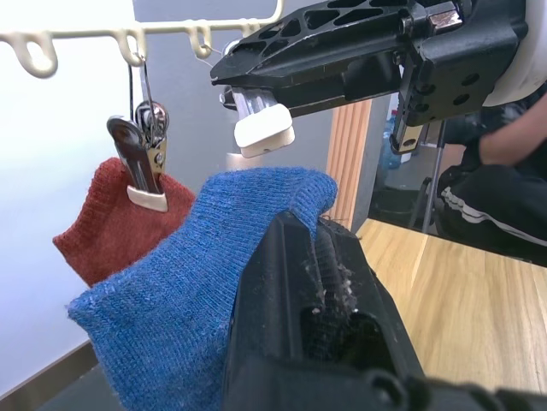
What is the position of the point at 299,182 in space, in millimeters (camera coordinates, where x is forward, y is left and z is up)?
(109, -9, 7)

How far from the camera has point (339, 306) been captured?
0.07 m

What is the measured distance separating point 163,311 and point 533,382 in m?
0.35

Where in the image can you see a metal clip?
[141,157]

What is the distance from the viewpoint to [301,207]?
9.9 centimetres

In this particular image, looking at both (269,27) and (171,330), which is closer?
(171,330)

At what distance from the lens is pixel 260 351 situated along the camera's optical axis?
0.06 meters

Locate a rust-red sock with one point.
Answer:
[107, 218]

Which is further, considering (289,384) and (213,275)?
(213,275)

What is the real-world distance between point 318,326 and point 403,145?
0.375ft

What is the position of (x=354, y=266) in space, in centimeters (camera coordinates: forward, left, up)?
(7.4, -1.8, -1.3)

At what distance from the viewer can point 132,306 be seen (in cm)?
9.3

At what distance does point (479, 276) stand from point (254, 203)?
1.381ft

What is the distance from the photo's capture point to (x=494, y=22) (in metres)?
0.11

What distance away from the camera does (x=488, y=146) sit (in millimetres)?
854

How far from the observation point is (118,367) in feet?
0.29

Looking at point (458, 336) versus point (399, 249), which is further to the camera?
point (399, 249)

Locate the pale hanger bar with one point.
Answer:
[129,32]

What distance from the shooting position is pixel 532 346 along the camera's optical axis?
12.70 inches

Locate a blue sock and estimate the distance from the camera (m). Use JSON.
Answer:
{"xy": [197, 274], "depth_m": 0.100}

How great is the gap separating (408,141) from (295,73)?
0.06 meters
